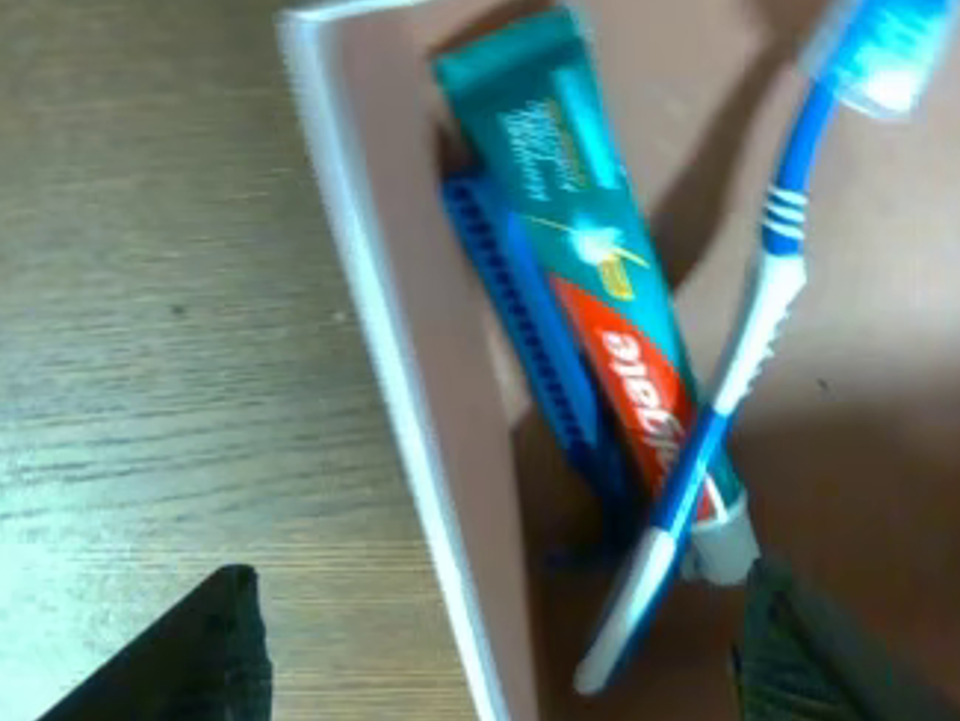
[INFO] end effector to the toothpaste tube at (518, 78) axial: 0.13 meters
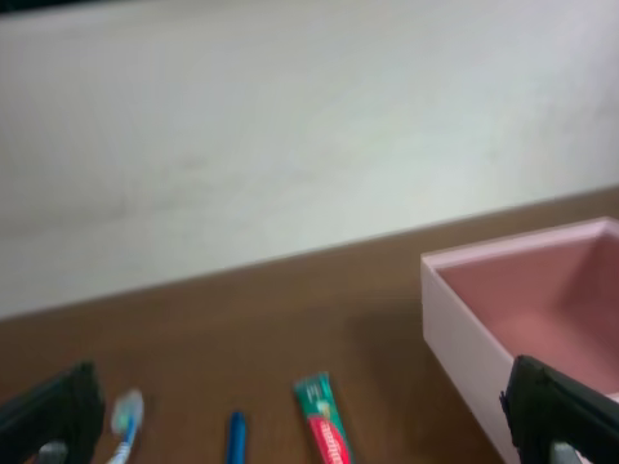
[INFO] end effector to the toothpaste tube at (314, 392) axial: 0.20 meters
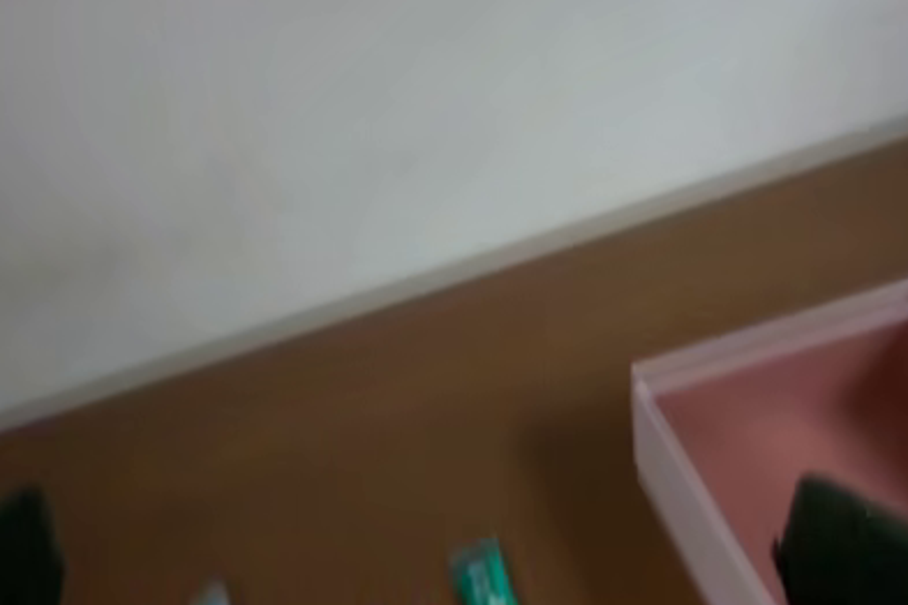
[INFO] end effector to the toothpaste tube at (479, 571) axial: 0.26 meters
